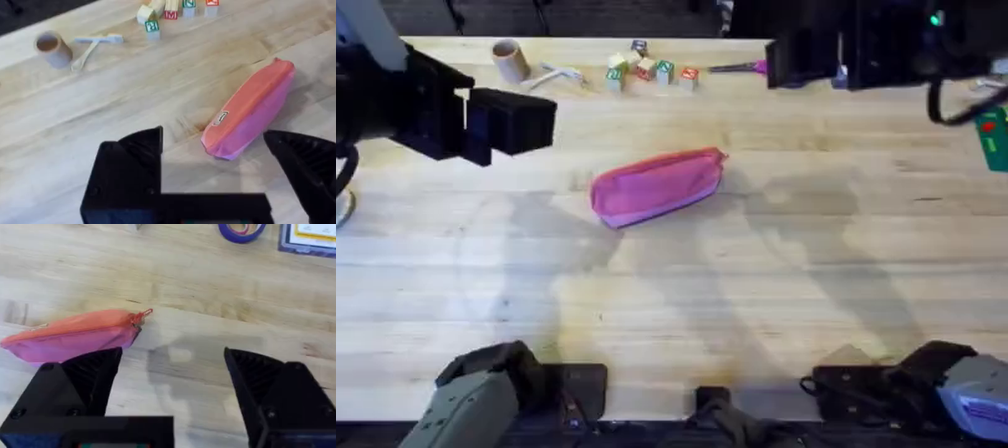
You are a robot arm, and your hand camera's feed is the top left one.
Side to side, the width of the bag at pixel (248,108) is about 3.2 inches.
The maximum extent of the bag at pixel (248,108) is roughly 8.8 inches.
